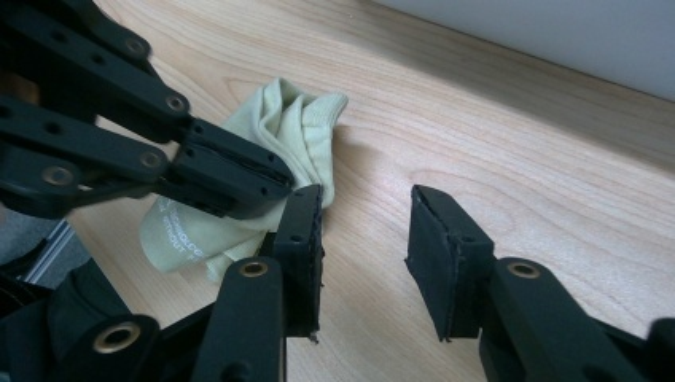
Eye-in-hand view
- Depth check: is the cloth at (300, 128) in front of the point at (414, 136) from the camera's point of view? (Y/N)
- Y
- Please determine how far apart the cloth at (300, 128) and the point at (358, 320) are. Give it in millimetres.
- Straight line: 77 millimetres.
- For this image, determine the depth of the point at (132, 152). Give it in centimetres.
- 10 centimetres, roughly.
